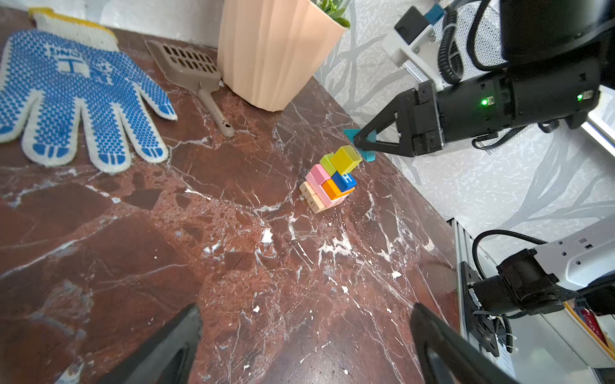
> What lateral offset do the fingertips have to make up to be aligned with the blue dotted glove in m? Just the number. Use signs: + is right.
-0.246
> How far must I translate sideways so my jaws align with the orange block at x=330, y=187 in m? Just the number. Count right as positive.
0.040
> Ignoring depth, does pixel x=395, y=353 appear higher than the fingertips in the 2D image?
no
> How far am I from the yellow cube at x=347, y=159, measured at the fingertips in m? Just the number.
0.249
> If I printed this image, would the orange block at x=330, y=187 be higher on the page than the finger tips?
yes
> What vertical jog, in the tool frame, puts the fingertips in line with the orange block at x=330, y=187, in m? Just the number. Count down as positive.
0.056
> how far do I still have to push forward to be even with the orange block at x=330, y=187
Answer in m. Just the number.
0.236
